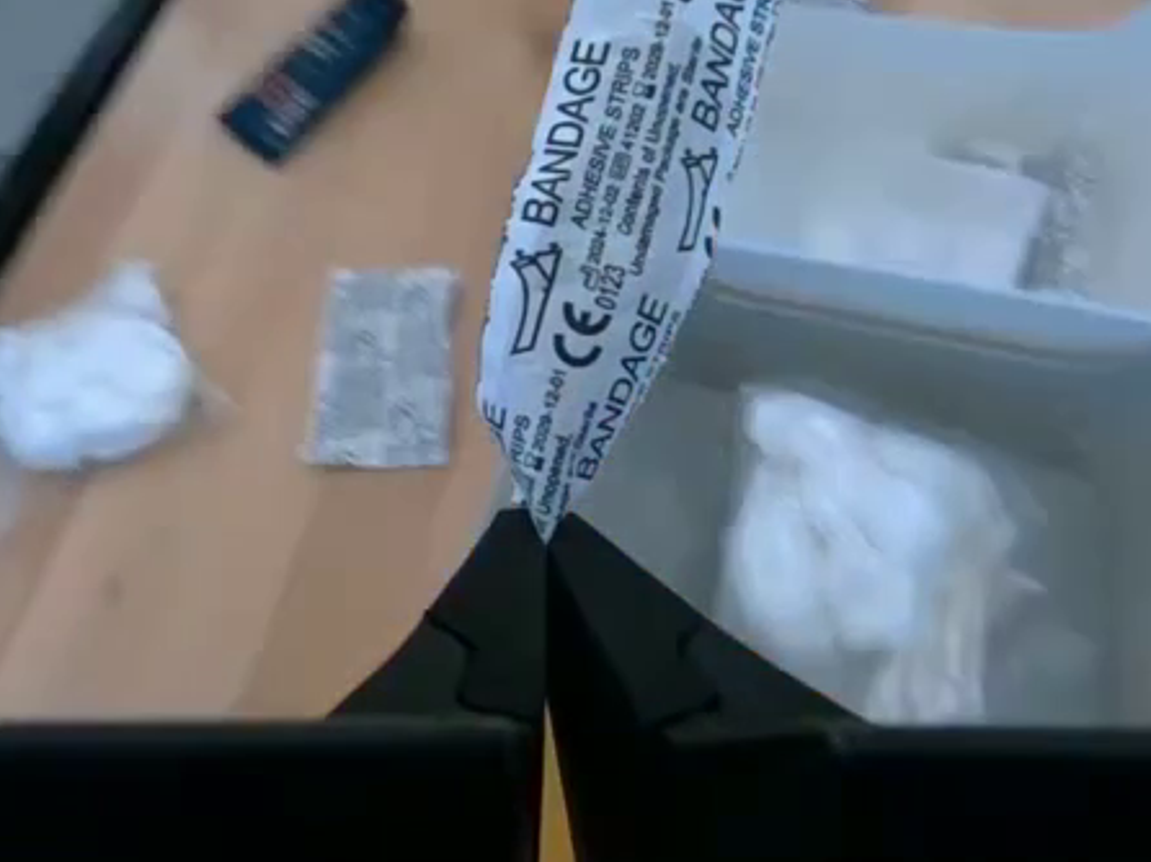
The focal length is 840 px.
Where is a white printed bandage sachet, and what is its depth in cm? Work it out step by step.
Location: (661, 52)
Opposite edges: (512, 210), (708, 267)
Size in the image = sqrt((708 - 512)^2 + (267 - 210)^2) = 204 px
Physical size ≈ 2.4 cm
Depth = focal length * physical size / size in the image = 840 * 2.4 / 204 = 9.9 cm
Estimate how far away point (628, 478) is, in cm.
30.5
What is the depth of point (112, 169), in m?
0.408
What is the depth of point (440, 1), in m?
0.428
